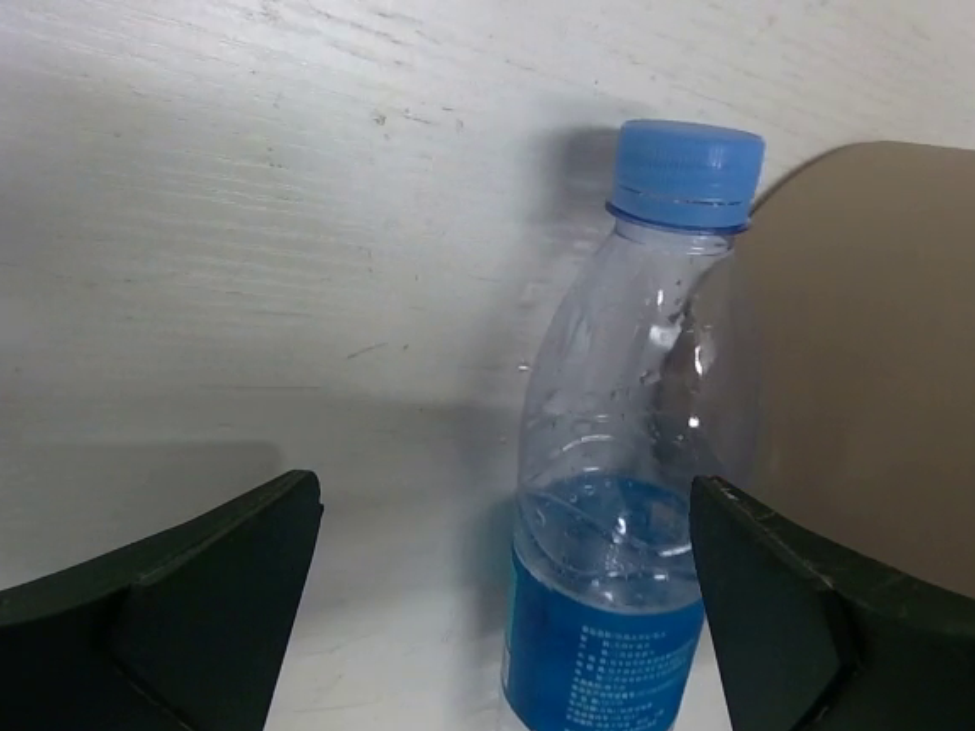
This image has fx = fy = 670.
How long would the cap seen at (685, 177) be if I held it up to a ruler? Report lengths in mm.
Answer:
30
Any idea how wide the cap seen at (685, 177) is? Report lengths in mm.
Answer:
21
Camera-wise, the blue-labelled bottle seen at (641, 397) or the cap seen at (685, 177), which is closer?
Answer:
cap
